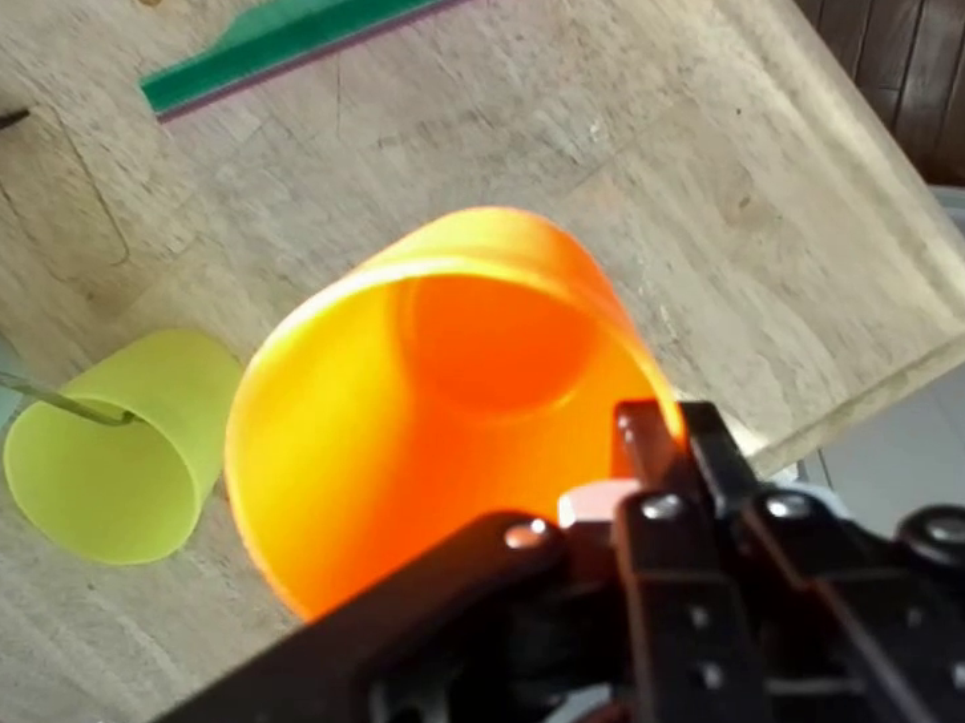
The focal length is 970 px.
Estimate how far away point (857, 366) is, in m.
0.399
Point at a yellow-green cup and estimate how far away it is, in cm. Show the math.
Position in the image: (120, 448)
Edges: (87, 370), (192, 535)
Span in pixels = √((192 − 87)² + (535 − 370)²) = 196 px
Real span ≈ 7.3 cm
Depth = focal length × real span ÷ span in pixels = 970 × 7.3 ÷ 196 = 36.1 cm
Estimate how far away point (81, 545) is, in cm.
38.1
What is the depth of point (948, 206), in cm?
116.6
